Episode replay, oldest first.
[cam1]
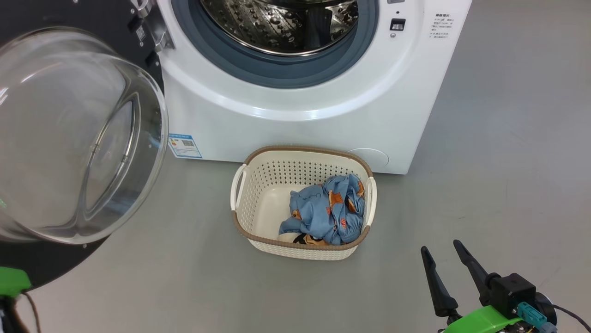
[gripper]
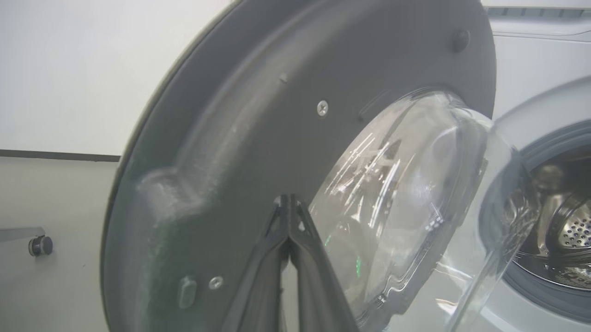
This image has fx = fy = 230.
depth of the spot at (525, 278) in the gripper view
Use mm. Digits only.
368
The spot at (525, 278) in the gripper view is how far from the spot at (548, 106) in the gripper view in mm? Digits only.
291
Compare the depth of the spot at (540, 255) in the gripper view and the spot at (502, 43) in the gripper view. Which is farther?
spot at (540, 255) in the gripper view
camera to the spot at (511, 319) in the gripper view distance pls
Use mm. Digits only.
385
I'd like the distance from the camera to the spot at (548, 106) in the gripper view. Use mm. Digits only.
295
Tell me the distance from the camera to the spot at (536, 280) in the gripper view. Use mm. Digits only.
358
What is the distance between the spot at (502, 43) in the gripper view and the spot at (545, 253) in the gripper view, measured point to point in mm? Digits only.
349
